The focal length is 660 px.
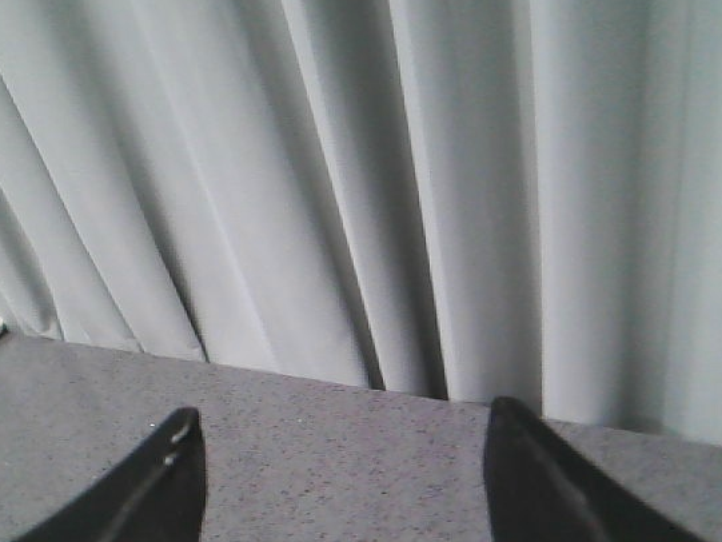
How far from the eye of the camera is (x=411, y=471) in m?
0.51

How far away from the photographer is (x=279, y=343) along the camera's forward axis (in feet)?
2.10

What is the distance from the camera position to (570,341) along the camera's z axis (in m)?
0.50

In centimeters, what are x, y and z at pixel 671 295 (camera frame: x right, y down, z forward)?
(22.6, 1.8, 48.9)

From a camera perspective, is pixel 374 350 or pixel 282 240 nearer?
pixel 282 240

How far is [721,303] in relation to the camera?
1.494 ft

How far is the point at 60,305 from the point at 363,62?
0.50m

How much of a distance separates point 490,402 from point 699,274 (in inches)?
8.05

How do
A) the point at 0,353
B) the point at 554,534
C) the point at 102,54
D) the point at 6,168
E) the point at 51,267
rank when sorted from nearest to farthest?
1. the point at 554,534
2. the point at 102,54
3. the point at 6,168
4. the point at 51,267
5. the point at 0,353

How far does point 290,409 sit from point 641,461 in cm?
29.3

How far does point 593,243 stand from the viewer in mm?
467

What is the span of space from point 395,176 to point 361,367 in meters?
0.19

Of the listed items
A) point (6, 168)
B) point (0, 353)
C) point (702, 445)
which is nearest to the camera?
point (702, 445)

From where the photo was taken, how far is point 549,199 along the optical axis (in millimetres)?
449

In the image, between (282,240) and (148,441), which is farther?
(282,240)

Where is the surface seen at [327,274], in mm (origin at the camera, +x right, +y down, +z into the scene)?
(-30, 3, 589)

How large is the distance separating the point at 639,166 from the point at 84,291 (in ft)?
1.91

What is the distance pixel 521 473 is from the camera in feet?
0.31

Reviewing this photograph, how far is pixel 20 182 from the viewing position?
67.8cm

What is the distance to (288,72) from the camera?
1.695 ft

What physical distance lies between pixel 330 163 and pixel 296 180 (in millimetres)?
53

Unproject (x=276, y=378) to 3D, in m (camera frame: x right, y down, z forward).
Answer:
(-0.084, 0.107, 0.651)

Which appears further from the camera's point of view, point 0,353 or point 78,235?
point 0,353
